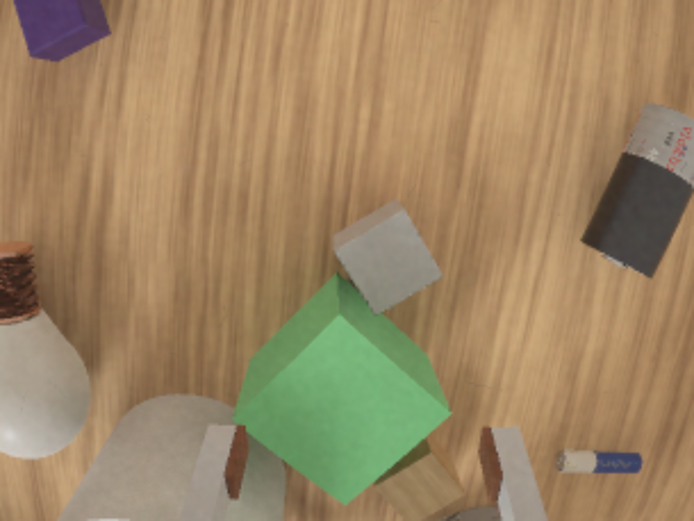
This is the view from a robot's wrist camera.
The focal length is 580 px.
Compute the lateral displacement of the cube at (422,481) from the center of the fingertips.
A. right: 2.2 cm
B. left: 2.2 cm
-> A.
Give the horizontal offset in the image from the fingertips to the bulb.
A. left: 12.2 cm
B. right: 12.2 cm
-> A.
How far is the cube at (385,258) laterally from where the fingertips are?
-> Right: 0.7 cm.
